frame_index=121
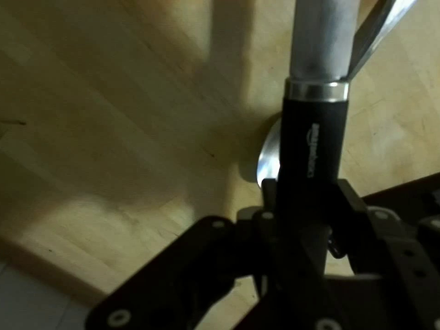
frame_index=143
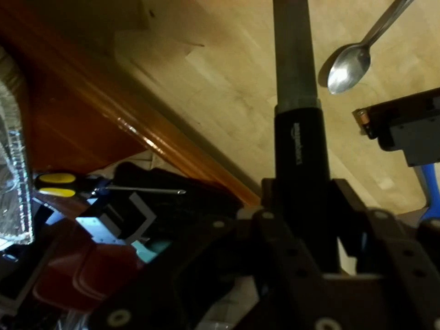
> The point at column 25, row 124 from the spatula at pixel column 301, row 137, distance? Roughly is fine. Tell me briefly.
Best guess: 272 mm.
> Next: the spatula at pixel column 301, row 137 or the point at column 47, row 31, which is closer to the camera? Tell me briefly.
I'd say the spatula at pixel column 301, row 137.
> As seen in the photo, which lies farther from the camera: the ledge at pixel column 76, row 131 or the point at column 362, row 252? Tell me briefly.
The ledge at pixel column 76, row 131 is further away.
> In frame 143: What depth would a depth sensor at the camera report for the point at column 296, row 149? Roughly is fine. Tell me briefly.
The depth is 167 mm.
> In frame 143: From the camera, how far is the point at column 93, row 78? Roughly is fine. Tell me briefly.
Roughly 335 mm.
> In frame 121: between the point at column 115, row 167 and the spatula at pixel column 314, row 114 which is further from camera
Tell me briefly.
The point at column 115, row 167.
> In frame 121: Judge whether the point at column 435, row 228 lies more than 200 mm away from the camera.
no
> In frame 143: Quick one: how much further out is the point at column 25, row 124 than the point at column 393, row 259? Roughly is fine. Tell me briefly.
Around 235 mm deeper.
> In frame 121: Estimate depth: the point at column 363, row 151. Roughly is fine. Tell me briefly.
Estimated at 231 mm.
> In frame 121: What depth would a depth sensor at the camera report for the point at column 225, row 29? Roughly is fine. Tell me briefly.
Roughly 191 mm.
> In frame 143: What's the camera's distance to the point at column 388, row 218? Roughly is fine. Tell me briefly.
About 121 mm from the camera.
